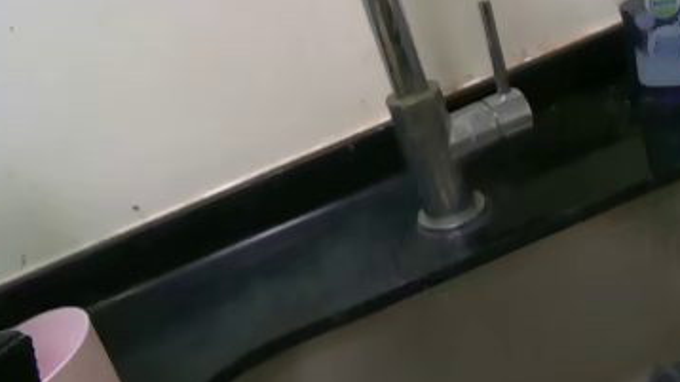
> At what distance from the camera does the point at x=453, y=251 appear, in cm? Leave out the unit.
34.7
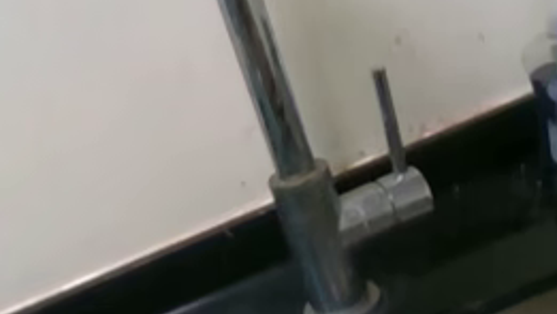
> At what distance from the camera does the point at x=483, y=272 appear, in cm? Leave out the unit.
36.3
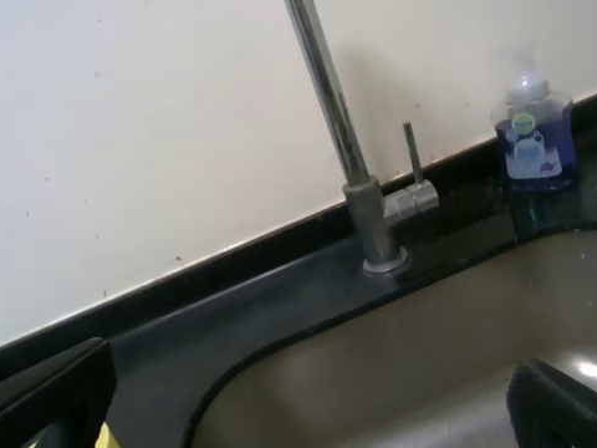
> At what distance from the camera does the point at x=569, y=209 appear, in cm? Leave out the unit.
33.6
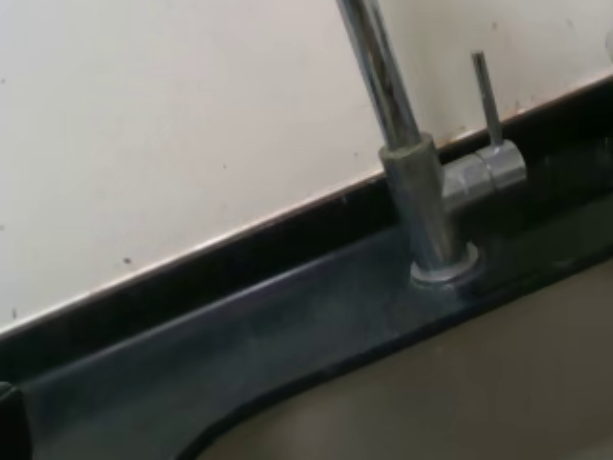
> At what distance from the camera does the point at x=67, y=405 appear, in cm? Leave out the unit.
41.1
